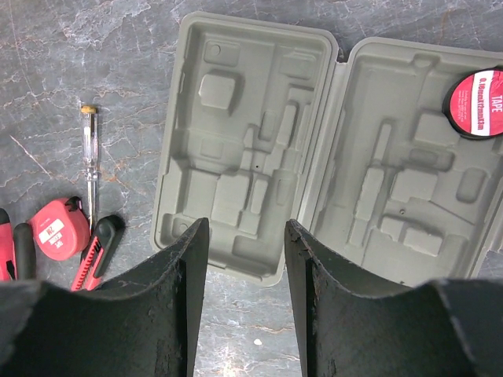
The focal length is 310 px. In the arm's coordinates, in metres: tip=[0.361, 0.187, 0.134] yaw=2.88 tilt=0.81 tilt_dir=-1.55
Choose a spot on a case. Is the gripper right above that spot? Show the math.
Case: pixel (281, 133)
Where the gripper would land: (284, 194)
Error right in the image ≈ 0.000 m
Error up in the image ≈ 0.051 m
Image right, in the arm's axes = (cos(yaw), sin(yaw)) = (cos(2.88), sin(2.88)) = (-0.966, 0.259)
Image up, in the arm's axes = (-sin(yaw), cos(yaw)) = (-0.259, -0.966)
Move = error right × image right + error up × image up = 0.000 × (-0.966, 0.259) + 0.051 × (-0.259, -0.966) = (-0.013, -0.049) m
Target = tip + move = (0.361, 0.187) + (-0.013, -0.049) = (0.348, 0.138) m
Distance to move = √((-0.013)² + (-0.049)²) = 0.051 m
Lined up (within 0.02 m)? 0.051 ≥ 0.02, so no
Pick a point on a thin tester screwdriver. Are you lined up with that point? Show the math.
Thin tester screwdriver: pixel (89, 141)
Where the gripper would land: (284, 194)
Error right in the image ≈ -0.190 m
Error up in the image ≈ 0.048 m
Image right, in the arm's axes = (cos(yaw), sin(yaw)) = (cos(2.88), sin(2.88)) = (-0.966, 0.259)
Image up, in the arm's axes = (-sin(yaw), cos(yaw)) = (-0.259, -0.966)
Move = error right × image right + error up × image up = -0.190 × (-0.966, 0.259) + 0.048 × (-0.259, -0.966) = (0.171, -0.096) m
Target = tip + move = (0.361, 0.187) + (0.171, -0.096) = (0.532, 0.091) m
Distance to move = √(0.171² + (-0.096)²) = 0.196 m
Lined up (within 0.02 m)? 0.196 ≥ 0.02, so no
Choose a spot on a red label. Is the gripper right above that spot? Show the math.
Red label: pixel (477, 97)
Where the gripper would land: (284, 194)
Error right in the image ≈ 0.129 m
Error up in the image ≈ 0.070 m
Image right, in the arm's axes = (cos(yaw), sin(yaw)) = (cos(2.88), sin(2.88)) = (-0.966, 0.259)
Image up, in the arm's axes = (-sin(yaw), cos(yaw)) = (-0.259, -0.966)
Move = error right × image right + error up × image up = 0.129 × (-0.966, 0.259) + 0.070 × (-0.259, -0.966) = (-0.143, -0.034) m
Target = tip + move = (0.361, 0.187) + (-0.143, -0.034) = (0.218, 0.153) m
Distance to move = √((-0.143)² + (-0.034)²) = 0.147 m
Lined up (within 0.02 m)? 0.147 ≥ 0.02, so no
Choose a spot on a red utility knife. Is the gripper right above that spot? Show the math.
Red utility knife: pixel (107, 235)
Where the gripper would land: (284, 194)
Error right in the image ≈ -0.172 m
Error up in the image ≈ -0.044 m
Image right, in the arm's axes = (cos(yaw), sin(yaw)) = (cos(2.88), sin(2.88)) = (-0.966, 0.259)
Image up, in the arm's axes = (-sin(yaw), cos(yaw)) = (-0.259, -0.966)
Move = error right × image right + error up × image up = -0.172 × (-0.966, 0.259) + (-0.044) × (-0.259, -0.966) = (0.178, -0.002) m
Target = tip + move = (0.361, 0.187) + (0.178, -0.002) = (0.539, 0.185) m
Distance to move = √(0.178² + (-0.002)²) = 0.178 m
Lined up (within 0.02 m)? 0.178 ≥ 0.02, so no
